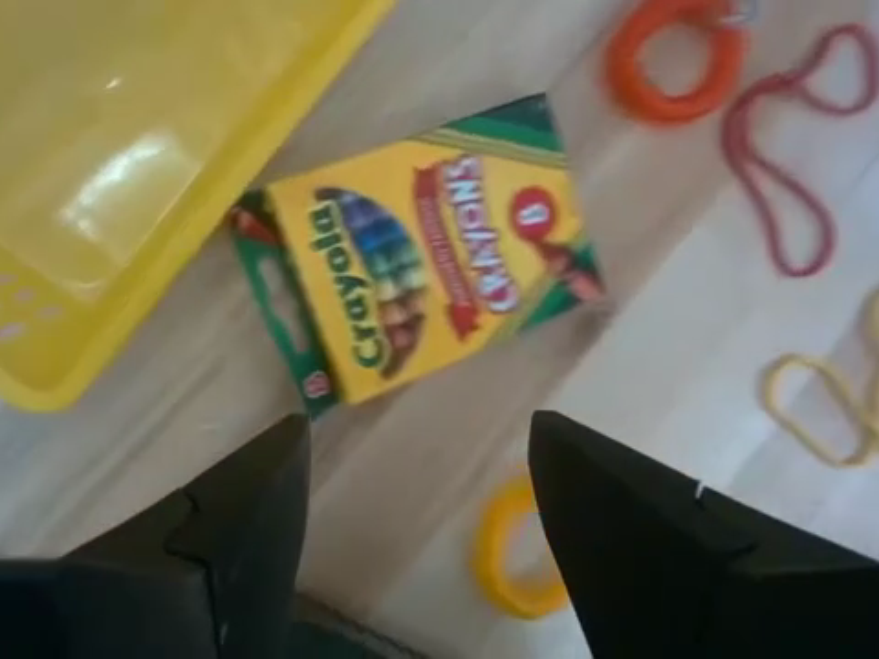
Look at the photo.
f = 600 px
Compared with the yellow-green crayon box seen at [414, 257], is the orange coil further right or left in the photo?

right

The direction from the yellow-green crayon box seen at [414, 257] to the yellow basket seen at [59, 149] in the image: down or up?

up

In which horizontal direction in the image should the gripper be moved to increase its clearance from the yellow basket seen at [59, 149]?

right

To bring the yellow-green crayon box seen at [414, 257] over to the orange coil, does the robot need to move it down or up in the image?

up

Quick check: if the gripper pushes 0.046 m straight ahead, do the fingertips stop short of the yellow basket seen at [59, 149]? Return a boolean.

true

